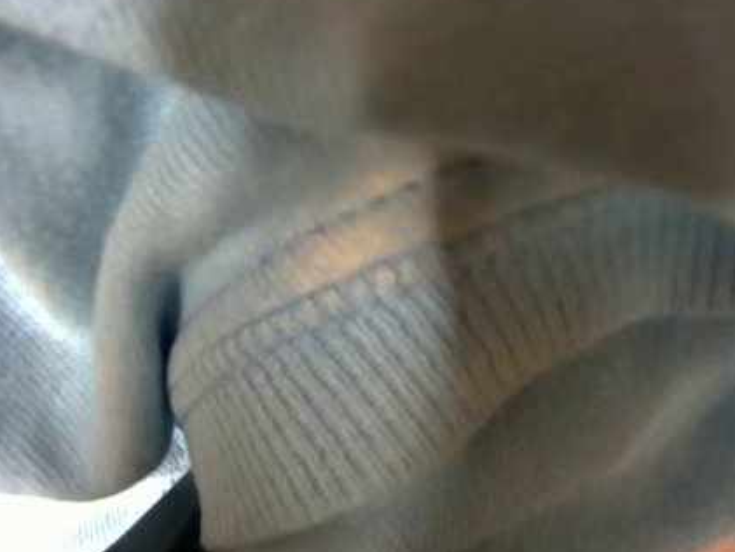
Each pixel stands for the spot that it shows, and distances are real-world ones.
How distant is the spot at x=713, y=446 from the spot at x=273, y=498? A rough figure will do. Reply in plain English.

About 71 mm apart.

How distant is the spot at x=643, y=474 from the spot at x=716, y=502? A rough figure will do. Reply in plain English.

About 16 mm apart.

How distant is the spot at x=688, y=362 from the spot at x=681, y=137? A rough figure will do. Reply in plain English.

About 35 mm apart.

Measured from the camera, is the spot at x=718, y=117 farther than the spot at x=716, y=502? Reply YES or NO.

NO

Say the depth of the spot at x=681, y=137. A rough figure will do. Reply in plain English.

Somewhere near 74 mm.

